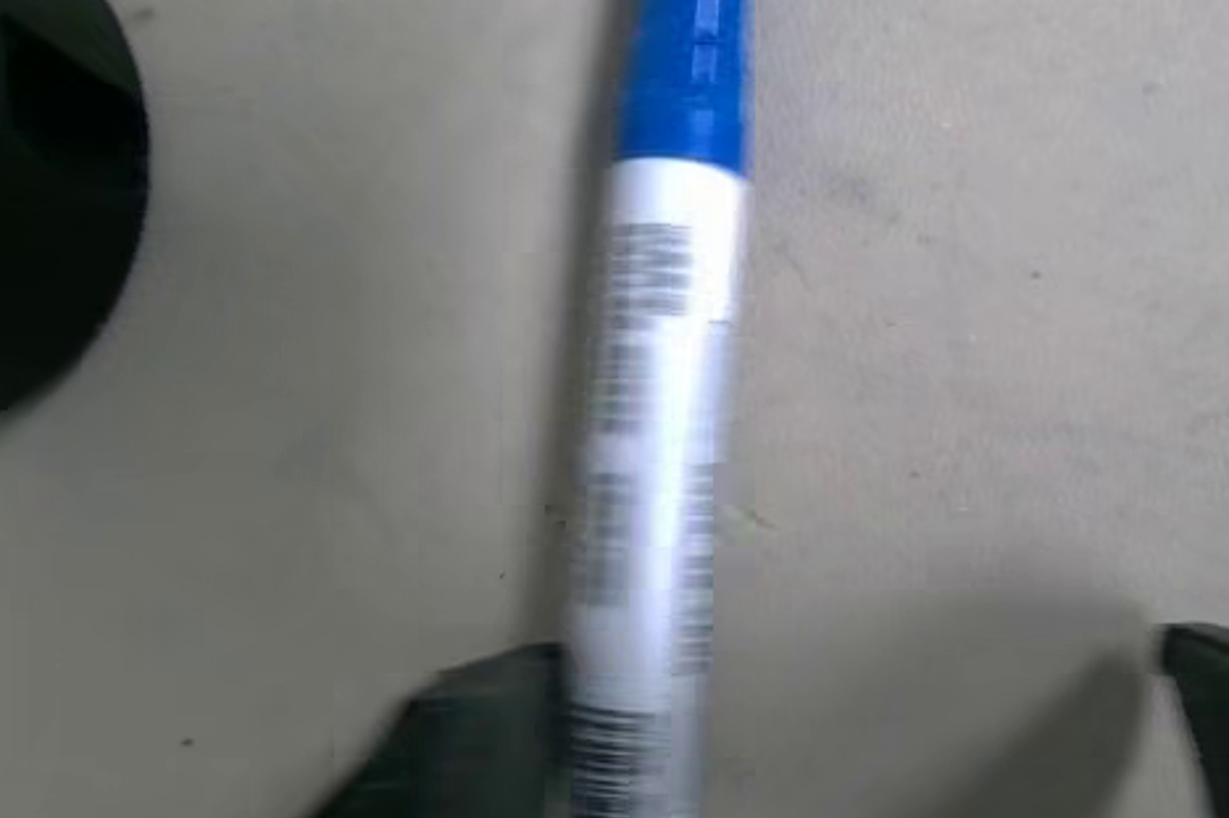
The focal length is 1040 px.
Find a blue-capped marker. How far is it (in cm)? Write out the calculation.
Position in the image: (640, 598)
Edges: (583, 501), (715, 513)
Size in pixels = √((715 - 583)² + (513 - 501)²) = 133 px
True size ≈ 1.3 cm
Distance = focal length · true size / size in pixels = 1040 · 1.3 / 133 = 10.2 cm
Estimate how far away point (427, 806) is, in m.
0.069
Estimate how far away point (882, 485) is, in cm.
11.3
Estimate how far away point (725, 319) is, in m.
0.104
